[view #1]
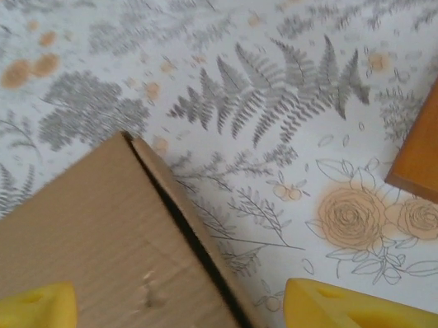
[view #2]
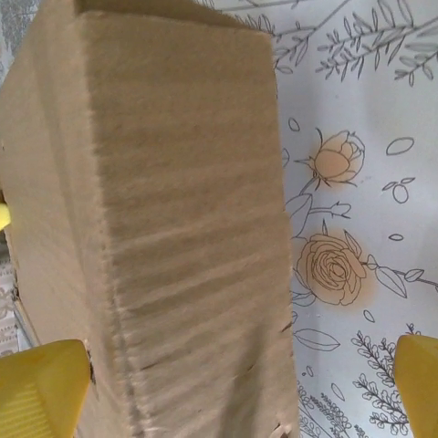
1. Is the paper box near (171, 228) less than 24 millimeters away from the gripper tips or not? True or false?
false
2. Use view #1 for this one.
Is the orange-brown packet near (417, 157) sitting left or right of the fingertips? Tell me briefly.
Horizontally, the orange-brown packet near (417, 157) is offset from the gripper to the right.
